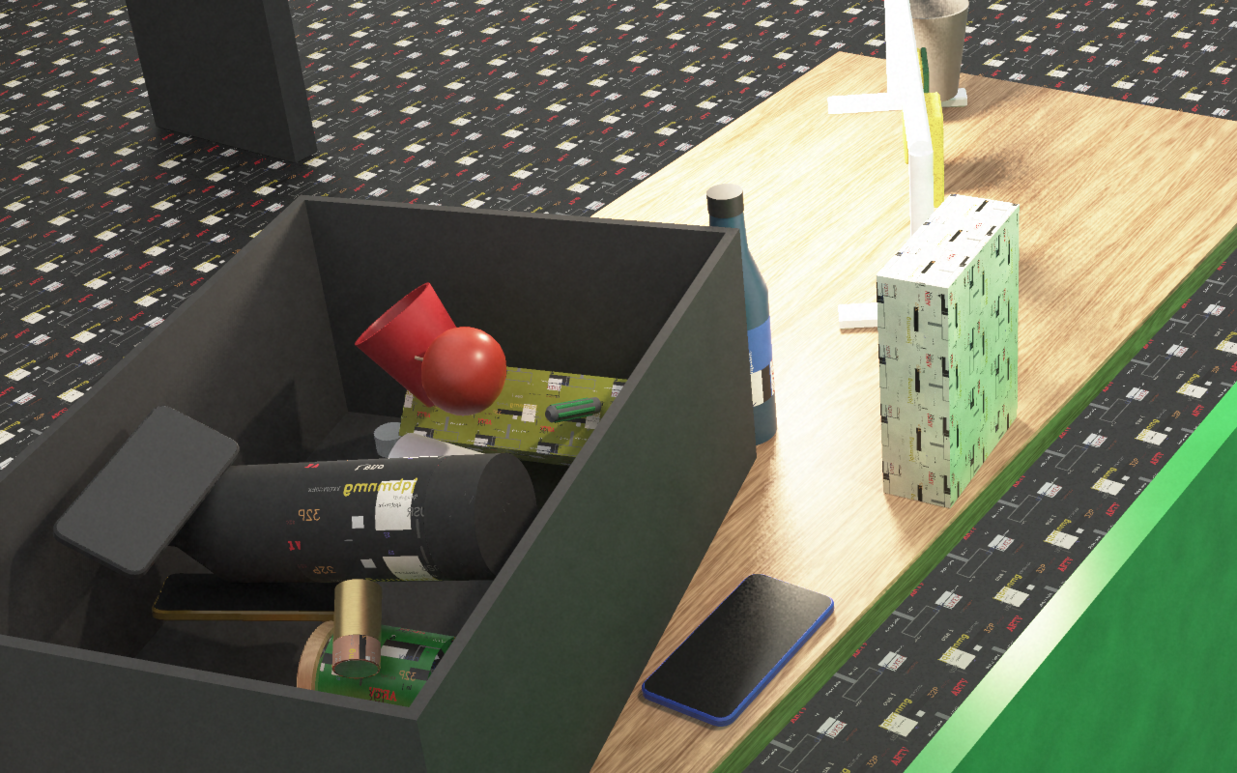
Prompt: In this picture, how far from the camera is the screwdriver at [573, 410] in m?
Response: 1.51 m.

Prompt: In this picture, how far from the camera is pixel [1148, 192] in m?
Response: 1.99 m.

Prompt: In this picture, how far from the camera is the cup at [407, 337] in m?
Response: 1.51 m.

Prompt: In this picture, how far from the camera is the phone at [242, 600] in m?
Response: 1.41 m.

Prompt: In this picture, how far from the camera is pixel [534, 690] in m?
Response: 1.22 m.

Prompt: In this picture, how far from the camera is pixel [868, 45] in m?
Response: 4.55 m.

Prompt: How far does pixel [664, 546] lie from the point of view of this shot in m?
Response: 1.43 m.

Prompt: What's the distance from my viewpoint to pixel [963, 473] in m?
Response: 1.56 m.

